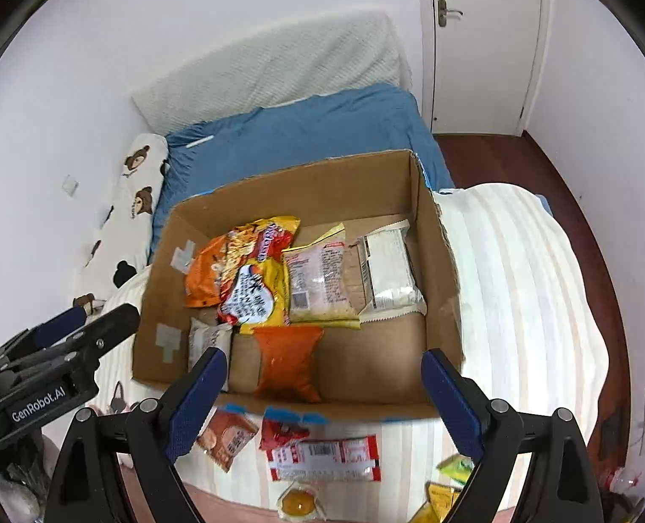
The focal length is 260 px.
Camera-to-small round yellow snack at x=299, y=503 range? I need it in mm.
approx. 203 mm
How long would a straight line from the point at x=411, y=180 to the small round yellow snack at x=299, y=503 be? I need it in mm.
approx. 394 mm
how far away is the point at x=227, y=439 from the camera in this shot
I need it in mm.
approx. 258 mm
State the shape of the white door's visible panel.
Roughly rectangular
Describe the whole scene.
An open cardboard box holding several snack packets sits on a bed with striped bedding, and more packets lie in front of it. Black gripper arms with blue pads reach in from the lower corners. Behind the box are a blue cover and a pale pillow, with a white door beyond.
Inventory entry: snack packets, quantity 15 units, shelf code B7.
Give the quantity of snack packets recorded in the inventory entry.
The recorded quantity is 15 units.
